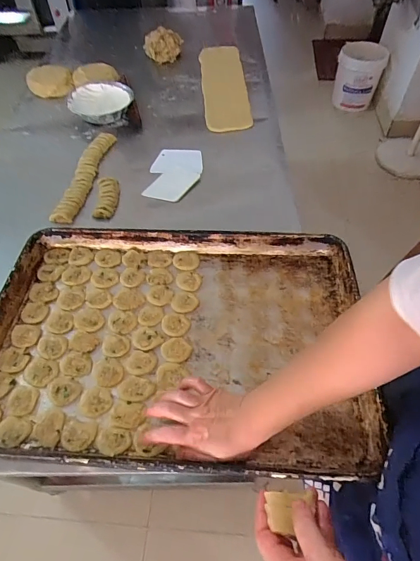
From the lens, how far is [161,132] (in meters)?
0.91

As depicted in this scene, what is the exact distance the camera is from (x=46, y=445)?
1.561 ft

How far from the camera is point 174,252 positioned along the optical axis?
2.210ft

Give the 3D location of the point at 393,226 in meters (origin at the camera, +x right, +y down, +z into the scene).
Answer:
(0.875, -0.255, 1.690)

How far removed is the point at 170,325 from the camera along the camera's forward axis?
0.59 meters

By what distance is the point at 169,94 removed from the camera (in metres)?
0.99

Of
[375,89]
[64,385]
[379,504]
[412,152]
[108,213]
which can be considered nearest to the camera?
[379,504]

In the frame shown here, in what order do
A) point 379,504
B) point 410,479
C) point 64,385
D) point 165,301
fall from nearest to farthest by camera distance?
point 410,479 < point 379,504 < point 64,385 < point 165,301

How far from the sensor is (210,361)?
55.2cm

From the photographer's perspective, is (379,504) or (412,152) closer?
(379,504)

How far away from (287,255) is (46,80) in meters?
0.80

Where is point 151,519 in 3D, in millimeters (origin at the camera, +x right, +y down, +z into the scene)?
(-173, 708, 1049)

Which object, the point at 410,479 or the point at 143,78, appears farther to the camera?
the point at 143,78

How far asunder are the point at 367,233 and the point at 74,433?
1574mm

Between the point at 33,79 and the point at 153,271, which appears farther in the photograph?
the point at 33,79

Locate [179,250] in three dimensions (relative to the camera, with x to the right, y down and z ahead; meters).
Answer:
(-0.058, -0.057, 0.672)

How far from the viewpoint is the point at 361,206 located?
1.70m

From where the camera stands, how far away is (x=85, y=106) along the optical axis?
882mm

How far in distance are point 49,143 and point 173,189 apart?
1.161 ft

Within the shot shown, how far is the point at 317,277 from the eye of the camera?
0.64m

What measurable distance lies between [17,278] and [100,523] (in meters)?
0.84

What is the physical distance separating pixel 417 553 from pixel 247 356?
11.89 inches

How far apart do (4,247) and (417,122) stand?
2.18 m
